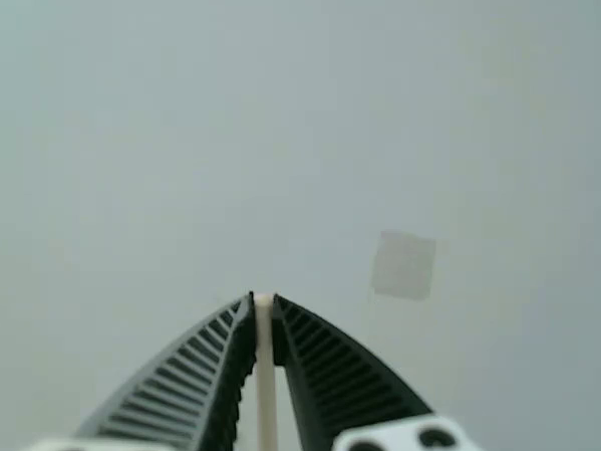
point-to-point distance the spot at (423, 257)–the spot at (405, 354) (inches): 3.8
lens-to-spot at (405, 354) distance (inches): 17.5
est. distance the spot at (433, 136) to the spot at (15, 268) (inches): 16.1
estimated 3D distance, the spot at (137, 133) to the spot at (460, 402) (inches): 15.9
